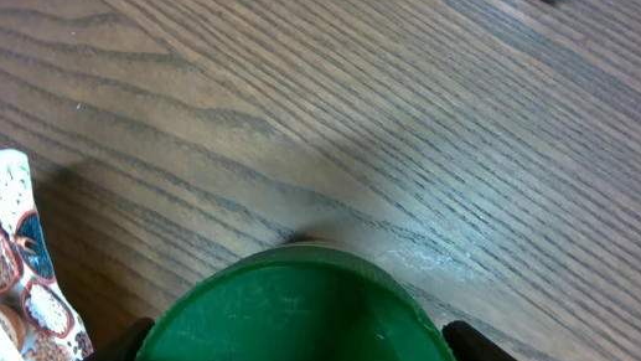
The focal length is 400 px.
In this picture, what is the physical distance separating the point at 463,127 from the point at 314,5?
79 mm

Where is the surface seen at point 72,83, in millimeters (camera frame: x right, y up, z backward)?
(-107, 42, -172)

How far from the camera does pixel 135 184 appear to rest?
16.5cm

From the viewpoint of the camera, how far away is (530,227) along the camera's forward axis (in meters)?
0.153

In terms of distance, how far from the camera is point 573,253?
151 mm

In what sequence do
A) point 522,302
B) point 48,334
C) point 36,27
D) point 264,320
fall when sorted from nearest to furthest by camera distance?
point 264,320 → point 48,334 → point 522,302 → point 36,27

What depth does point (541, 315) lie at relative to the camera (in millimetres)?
149

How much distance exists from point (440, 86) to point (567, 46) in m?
0.052

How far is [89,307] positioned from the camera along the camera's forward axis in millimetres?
159

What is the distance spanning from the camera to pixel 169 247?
0.160 m

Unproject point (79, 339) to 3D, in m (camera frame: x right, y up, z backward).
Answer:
(-0.076, -0.050, -0.123)

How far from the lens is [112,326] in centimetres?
15.8

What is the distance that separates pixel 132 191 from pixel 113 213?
12mm

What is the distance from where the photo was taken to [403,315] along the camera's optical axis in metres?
0.070

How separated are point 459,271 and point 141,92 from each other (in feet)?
0.486

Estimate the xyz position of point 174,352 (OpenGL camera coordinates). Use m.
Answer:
(-0.027, -0.032, -0.072)

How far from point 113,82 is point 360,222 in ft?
0.394

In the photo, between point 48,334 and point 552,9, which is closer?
point 48,334

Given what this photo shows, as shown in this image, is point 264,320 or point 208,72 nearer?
point 264,320

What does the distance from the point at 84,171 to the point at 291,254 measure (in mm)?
132

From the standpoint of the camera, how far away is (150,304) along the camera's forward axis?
0.519ft

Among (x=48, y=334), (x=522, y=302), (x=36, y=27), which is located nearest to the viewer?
(x=48, y=334)
